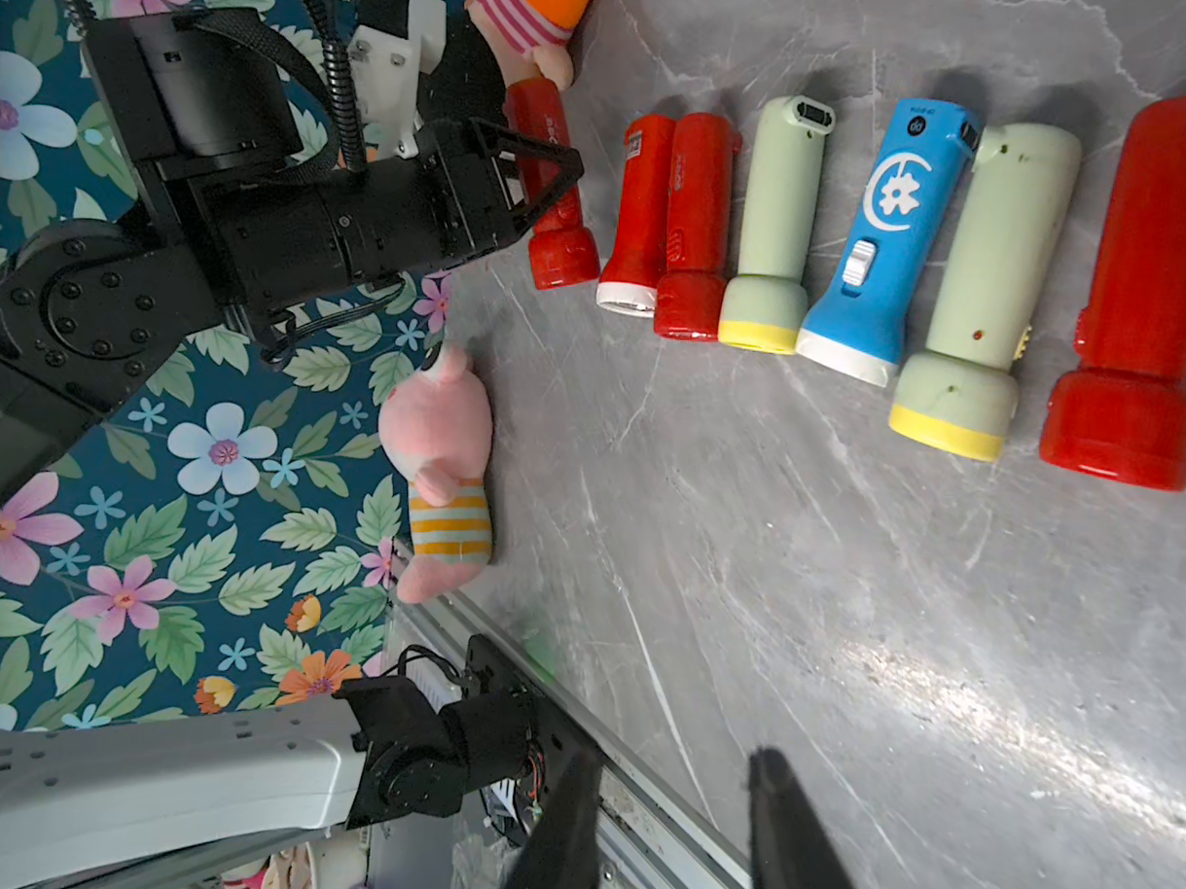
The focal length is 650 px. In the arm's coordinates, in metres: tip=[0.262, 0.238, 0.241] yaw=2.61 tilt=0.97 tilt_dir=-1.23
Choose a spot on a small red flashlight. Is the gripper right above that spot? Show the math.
Small red flashlight: pixel (706, 143)
Spot straight below the gripper: (1119, 601)
Offset right in the picture ≈ -0.175 m
Offset up in the picture ≈ 0.218 m
Picture right, in the arm's axes = (cos(yaw), sin(yaw)) = (cos(2.61), sin(2.61)) = (-0.862, 0.507)
Picture up, in the arm's axes = (-sin(yaw), cos(yaw)) = (-0.507, -0.862)
Move = offset right × picture right + offset up × picture up = -0.175 × (-0.862, 0.507) + 0.218 × (-0.507, -0.862) = (0.040, -0.277) m
New position = tip + move = (0.262, 0.238) + (0.040, -0.277) = (0.302, -0.039) m
Length of the move = √(0.040² + (-0.277)²) = 0.280 m
Lined up (within 0.02 m)? 0.280 ≥ 0.02, so no
